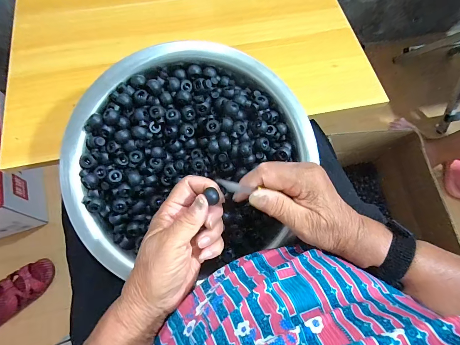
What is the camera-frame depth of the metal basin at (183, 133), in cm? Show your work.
Edge pixels: (58, 163), (320, 163)
Physical size across the view ≈ 34.3 cm
Size in the image = 320 - 58 = 262 px
Focal length ≈ 270 px
Depth = focal length · physical size / size in the image = 270 · 34.3 / 262 = 35.3 cm
